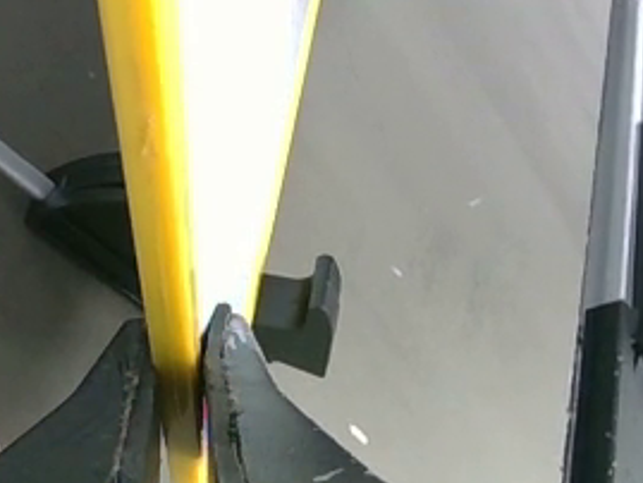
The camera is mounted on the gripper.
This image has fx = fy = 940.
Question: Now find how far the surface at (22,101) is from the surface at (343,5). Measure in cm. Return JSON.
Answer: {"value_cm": 15.7}

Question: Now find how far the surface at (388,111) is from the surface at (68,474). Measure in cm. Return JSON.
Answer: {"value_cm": 25.3}

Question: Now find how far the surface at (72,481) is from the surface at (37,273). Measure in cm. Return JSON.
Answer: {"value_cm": 10.0}

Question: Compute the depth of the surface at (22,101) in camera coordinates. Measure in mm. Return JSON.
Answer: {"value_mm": 185}

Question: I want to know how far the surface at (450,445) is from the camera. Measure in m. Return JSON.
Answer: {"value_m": 0.306}

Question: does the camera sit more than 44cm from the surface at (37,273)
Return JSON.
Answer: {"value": false}

